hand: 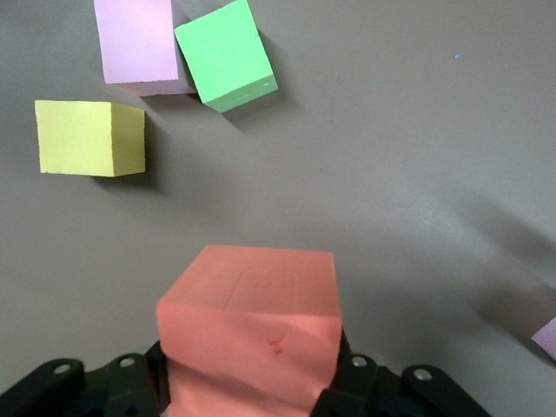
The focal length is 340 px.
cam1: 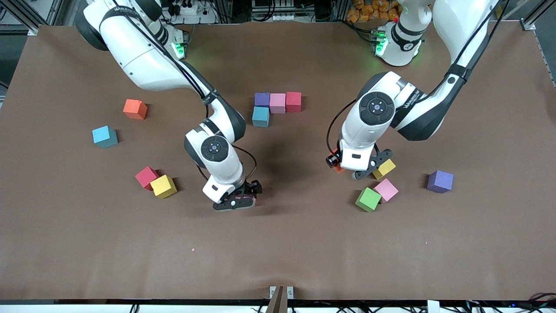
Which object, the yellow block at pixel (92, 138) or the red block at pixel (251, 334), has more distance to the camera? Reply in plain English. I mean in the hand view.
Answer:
The yellow block is more distant.
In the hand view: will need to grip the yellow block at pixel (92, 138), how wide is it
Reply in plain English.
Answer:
Best guess: 59 mm.
